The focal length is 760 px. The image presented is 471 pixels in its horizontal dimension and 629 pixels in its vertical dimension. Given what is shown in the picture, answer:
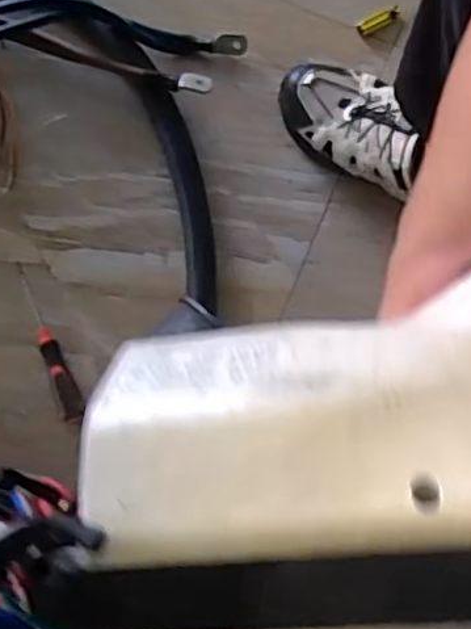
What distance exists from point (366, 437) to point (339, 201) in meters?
0.653

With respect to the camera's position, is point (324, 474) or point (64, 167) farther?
point (64, 167)

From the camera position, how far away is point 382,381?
0.175 m

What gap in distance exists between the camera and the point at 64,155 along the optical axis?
787mm

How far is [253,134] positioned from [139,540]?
0.685 meters

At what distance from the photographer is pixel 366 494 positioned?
16.1 cm

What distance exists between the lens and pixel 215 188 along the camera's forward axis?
31.37 inches

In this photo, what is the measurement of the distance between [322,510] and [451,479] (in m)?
0.027

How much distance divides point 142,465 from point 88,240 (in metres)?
0.630

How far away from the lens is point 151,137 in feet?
2.637

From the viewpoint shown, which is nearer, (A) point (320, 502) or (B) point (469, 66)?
(A) point (320, 502)

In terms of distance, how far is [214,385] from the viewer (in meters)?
0.183

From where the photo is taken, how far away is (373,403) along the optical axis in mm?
172

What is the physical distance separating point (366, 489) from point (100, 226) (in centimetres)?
65.6

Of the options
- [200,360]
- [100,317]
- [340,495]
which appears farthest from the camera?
[100,317]

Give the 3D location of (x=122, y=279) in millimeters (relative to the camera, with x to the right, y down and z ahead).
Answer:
(-115, -37, 773)

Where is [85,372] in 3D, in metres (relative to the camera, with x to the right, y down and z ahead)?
(-0.146, 0.055, 0.749)

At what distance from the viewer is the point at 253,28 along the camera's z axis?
0.832 metres

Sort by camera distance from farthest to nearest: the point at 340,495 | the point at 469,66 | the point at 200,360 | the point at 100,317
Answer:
the point at 100,317
the point at 469,66
the point at 200,360
the point at 340,495

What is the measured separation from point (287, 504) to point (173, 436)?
0.099 feet

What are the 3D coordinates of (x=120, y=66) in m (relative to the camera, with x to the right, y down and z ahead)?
(-0.122, -0.260, 0.769)

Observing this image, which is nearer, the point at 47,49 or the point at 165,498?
the point at 165,498

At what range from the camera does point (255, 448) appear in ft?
0.553
